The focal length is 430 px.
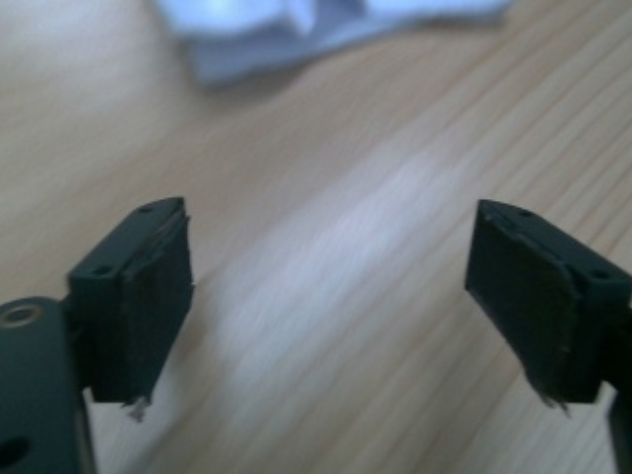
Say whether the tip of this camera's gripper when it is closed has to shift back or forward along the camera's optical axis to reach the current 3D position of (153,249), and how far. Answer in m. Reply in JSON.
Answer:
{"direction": "back", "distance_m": 0.032}

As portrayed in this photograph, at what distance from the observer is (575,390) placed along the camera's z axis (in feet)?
0.24

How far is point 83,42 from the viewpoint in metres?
0.15

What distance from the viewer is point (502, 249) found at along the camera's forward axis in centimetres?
8.9

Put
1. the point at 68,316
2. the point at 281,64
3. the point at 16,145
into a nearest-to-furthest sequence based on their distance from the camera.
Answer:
the point at 68,316, the point at 16,145, the point at 281,64

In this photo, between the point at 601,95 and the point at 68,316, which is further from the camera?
the point at 601,95

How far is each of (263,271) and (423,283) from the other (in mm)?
46

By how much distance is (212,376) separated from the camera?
0.356 feet

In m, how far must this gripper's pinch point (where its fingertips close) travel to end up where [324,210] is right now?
0.02

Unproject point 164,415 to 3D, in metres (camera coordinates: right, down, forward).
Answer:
(-0.037, 0.044, 0.103)

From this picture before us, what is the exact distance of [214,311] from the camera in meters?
0.12

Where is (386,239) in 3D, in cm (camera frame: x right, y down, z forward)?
(2.1, 0.1, 13.0)

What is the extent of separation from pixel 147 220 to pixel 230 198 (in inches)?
1.83

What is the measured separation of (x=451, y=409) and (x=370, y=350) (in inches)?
0.98

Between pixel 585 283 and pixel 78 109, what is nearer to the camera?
pixel 585 283

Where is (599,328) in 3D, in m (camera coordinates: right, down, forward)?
(0.046, 0.015, 0.070)

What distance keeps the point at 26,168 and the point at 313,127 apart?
92mm

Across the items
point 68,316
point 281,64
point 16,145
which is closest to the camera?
point 68,316

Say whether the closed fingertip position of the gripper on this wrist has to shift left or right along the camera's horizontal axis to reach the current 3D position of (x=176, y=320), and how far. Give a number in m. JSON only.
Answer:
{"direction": "left", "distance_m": 0.036}

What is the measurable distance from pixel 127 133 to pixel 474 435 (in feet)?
0.44

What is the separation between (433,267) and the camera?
12.8 cm

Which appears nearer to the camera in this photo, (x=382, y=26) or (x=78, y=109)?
(x=78, y=109)

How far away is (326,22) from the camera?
161 millimetres

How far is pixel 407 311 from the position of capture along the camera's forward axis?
12.1 cm

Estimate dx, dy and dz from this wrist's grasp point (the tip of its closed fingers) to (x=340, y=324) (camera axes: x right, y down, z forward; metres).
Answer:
(0.000, 0.022, 0.006)

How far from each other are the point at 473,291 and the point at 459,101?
3.32 inches

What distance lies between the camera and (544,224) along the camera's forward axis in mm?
86
